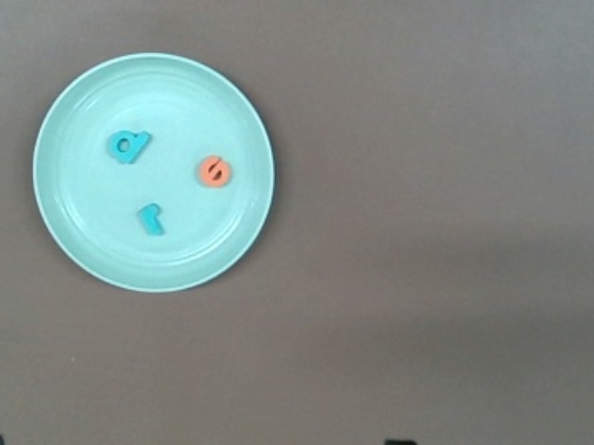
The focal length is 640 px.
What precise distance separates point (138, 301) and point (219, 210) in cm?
11.2

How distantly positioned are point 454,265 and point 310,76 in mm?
210

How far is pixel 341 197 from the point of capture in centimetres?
56.2

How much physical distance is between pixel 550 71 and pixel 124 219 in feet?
1.254

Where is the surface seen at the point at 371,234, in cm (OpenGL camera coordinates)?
(6.4, -1.0, -57.1)

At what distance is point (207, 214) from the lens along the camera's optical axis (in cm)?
54.8

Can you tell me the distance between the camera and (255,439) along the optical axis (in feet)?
1.967

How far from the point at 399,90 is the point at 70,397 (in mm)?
404

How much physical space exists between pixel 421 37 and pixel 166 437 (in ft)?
1.393

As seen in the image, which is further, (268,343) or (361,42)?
(268,343)

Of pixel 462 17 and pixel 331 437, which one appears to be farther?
pixel 331 437

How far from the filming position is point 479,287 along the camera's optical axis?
1.933 feet

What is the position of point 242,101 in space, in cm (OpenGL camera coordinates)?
(-4.5, 9.8, -51.6)

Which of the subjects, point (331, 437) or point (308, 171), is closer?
point (308, 171)

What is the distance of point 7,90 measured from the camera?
20.41 inches

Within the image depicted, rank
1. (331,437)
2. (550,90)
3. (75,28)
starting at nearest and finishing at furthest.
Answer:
(75,28) → (550,90) → (331,437)

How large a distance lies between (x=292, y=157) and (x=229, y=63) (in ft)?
0.313

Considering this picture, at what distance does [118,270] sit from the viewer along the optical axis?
0.542 meters

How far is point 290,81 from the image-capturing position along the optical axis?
1.769ft

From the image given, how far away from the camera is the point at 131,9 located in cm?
51.5

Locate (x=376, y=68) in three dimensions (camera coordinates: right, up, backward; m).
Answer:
(0.066, 0.129, -0.544)

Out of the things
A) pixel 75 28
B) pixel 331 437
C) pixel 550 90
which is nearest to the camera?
pixel 75 28

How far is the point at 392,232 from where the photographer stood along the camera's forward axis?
1.878 feet
